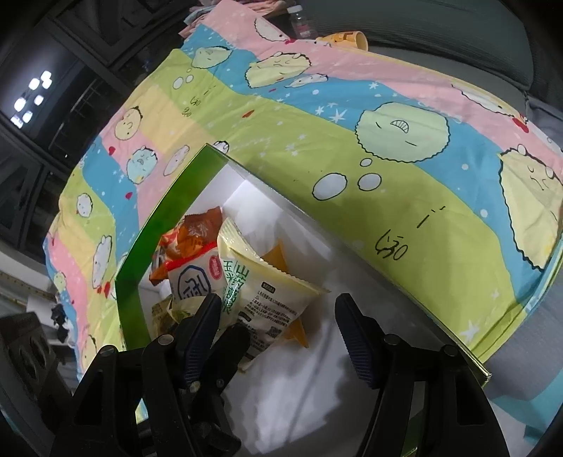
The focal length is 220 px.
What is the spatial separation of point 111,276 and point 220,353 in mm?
466

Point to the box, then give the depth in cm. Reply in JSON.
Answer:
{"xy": [158, 229], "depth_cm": 21.5}

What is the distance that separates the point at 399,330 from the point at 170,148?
0.58 meters

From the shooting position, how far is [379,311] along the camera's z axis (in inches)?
5.30

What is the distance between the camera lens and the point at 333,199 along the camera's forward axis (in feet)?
0.64

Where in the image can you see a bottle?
[301, 21]

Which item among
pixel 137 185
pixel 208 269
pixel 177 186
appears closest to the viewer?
pixel 208 269

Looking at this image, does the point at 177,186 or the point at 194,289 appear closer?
the point at 194,289

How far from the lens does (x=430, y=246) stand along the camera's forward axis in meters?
0.14

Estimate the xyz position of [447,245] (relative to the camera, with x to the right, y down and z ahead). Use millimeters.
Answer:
(128, 4, 130)

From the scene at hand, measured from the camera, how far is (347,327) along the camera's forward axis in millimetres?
92

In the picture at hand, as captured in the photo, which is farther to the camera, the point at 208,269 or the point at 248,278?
the point at 208,269

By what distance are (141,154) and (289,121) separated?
436 mm

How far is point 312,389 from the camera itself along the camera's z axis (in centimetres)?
13.2

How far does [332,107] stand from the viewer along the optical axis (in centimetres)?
25.6

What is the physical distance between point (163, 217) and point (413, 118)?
0.31m

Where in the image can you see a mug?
(348,38)

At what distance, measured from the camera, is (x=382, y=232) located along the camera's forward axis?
6.29 inches

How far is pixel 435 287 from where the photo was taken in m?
0.12

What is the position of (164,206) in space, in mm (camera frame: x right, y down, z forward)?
(-124, -37, 207)
